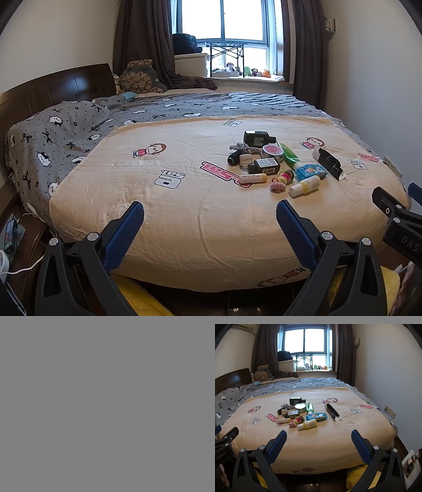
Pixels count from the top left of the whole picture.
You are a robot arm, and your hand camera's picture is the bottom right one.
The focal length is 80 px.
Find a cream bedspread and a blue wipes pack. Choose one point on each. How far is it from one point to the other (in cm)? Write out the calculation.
Cream bedspread: at (344, 433), depth ≈ 29.2 cm
Blue wipes pack: at (316, 416), depth ≈ 35.8 cm
Difference in the image plane ≈ 12.8 cm
Depth difference = 35.8 − 29.2 = 6.6 cm
Distance = √(difference in the image plane² + depth difference²) = √(12.8² + 6.6²) = 14.4 cm
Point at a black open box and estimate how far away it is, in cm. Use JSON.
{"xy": [332, 412], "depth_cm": 37.3}
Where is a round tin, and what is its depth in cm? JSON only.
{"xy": [300, 407], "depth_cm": 43.1}
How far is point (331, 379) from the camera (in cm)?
130.4
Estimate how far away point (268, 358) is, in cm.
127.9
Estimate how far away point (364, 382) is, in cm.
144.1
